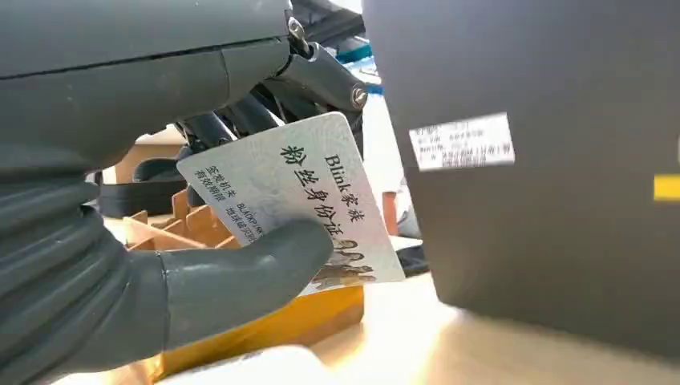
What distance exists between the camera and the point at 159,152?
1083mm

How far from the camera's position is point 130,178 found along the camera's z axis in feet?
3.429

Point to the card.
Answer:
(301, 201)
